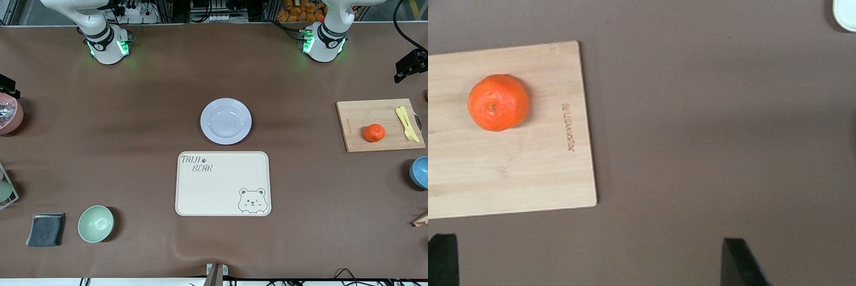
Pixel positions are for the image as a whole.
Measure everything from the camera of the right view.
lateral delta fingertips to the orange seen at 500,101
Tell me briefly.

Looks like 139 millimetres left.

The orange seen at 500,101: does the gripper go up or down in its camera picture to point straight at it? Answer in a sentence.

Go up.

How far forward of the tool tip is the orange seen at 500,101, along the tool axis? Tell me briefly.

Estimated 400 millimetres.

